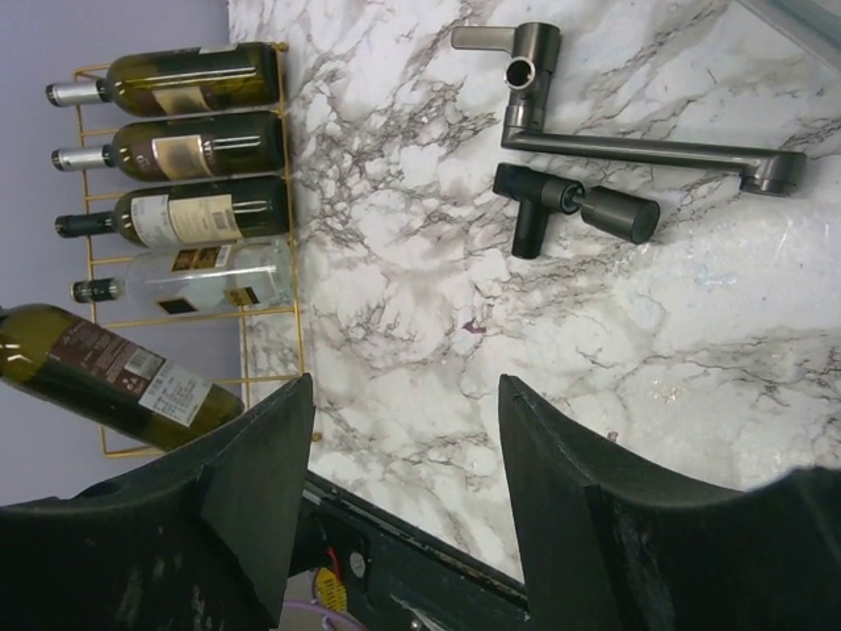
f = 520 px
How far laterally do the gripper fingers have to travel to be aligned with the held bottle? Round it. Left 25 centimeters.
At what distance from the camera does the held bottle appear? Round it. About 41 centimeters.
